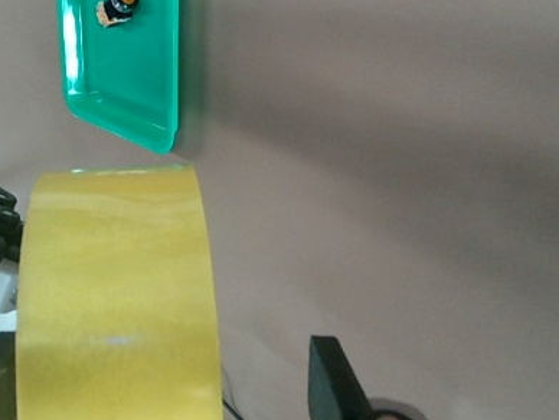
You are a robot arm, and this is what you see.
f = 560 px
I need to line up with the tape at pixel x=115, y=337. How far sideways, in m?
left by 0.012 m
